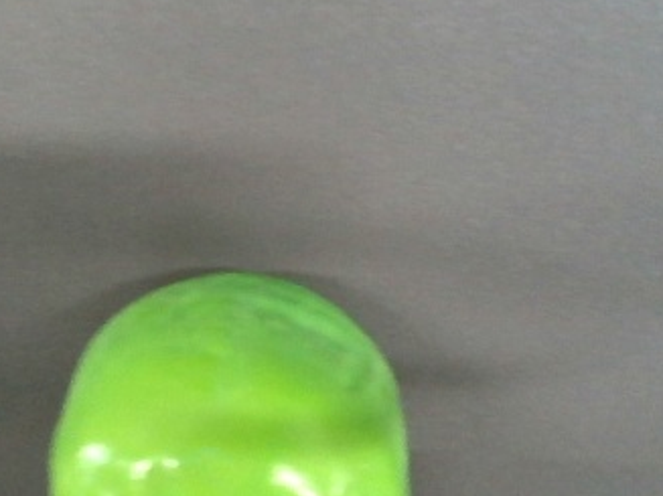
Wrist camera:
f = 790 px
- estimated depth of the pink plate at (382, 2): Not found.
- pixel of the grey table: (234, 43)
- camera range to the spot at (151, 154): 17 centimetres.
